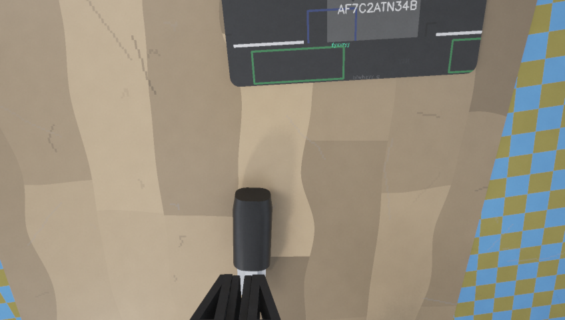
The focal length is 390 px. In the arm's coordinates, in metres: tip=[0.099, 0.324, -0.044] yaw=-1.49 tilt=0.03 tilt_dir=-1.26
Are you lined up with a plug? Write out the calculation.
Plug: pixel (252, 231)
Going straight down, the gripper lands at: (251, 185)
Gap right in the picture ≈ 0.000 m
Gap up in the picture ≈ -0.014 m
Picture right, in the arm's axes = (cos(yaw), sin(yaw)) = (cos(-1.49), sin(-1.49)) = (0.081, -0.997)
Picture up, in the arm's axes = (-sin(yaw), cos(yaw)) = (0.997, 0.081)
Move = gap right × picture right + gap up × picture up = 0.000 × (0.081, -0.997) + (-0.014) × (0.997, 0.081) = (-0.014, -0.001) m
Target = tip + move = (0.099, 0.324) + (-0.014, -0.001) = (0.085, 0.323) m
Length of the move = √((-0.014)² + (-0.001)²) = 0.014 m
Lined up (within 0.02 m)? 0.014 < 0.02, so yes
